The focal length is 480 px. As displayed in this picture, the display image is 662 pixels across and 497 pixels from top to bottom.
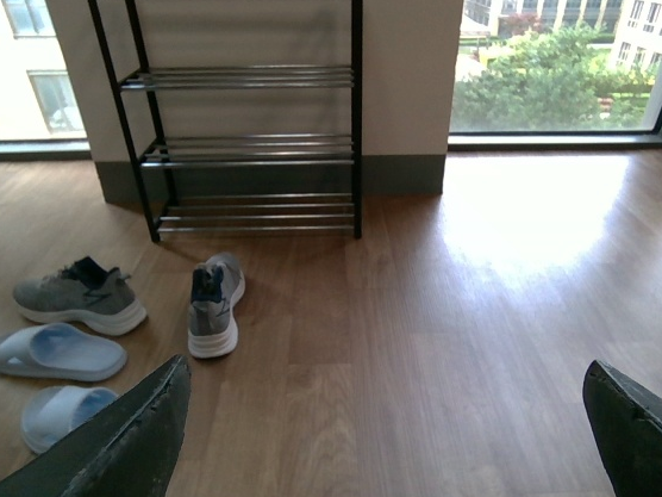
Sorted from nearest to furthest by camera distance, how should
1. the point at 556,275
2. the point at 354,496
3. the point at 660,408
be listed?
the point at 660,408 < the point at 354,496 < the point at 556,275

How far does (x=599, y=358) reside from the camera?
2.627 ft

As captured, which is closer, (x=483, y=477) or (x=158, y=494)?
(x=158, y=494)

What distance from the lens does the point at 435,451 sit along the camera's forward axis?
656 mm

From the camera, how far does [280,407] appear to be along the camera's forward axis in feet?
2.386

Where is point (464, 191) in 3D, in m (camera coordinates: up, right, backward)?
(0.169, 0.398, -1.399)

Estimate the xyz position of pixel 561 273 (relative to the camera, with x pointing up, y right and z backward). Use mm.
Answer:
(-55, 511, -1029)

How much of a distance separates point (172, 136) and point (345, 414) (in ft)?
2.914

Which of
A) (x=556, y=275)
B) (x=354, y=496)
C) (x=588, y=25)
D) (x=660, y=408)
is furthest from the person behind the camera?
(x=588, y=25)

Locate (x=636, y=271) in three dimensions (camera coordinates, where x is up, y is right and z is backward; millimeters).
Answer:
(-50, 686, -1030)

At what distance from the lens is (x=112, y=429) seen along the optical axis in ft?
0.244

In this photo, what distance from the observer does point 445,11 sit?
3.610 feet

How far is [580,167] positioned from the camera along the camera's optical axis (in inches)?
61.67

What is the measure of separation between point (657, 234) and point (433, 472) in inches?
37.37

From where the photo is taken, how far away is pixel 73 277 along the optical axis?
3.015 ft

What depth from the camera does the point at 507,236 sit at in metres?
1.167

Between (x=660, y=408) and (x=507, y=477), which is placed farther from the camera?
(x=507, y=477)

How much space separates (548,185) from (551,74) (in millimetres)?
457

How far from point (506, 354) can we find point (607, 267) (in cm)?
42.3

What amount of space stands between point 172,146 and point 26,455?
2.715 ft

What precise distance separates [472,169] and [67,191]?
1.245 metres

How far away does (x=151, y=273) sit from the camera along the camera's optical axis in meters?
1.044

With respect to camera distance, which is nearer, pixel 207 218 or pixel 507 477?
pixel 507 477
